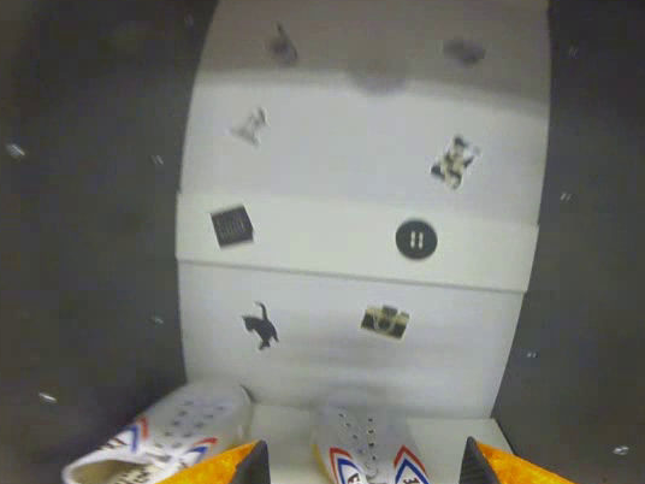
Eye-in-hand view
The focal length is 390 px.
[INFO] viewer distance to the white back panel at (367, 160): 346 mm
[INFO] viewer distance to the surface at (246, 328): 377 mm
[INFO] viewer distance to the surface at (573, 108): 270 mm
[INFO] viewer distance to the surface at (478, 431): 329 mm
